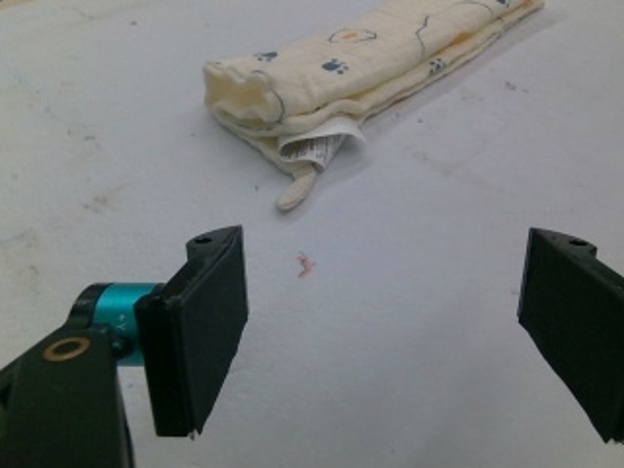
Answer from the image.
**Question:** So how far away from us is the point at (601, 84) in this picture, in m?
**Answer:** Roughly 0.262 m.

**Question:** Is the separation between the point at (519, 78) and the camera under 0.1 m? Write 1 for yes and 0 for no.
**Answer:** 0

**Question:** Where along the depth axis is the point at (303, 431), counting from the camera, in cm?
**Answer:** About 13.9 cm.

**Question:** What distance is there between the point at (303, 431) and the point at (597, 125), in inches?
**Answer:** Roughly 9.2 in in a straight line.

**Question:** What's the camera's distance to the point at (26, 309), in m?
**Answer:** The depth is 0.175 m.

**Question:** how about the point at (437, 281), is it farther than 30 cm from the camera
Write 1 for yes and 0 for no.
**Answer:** 0

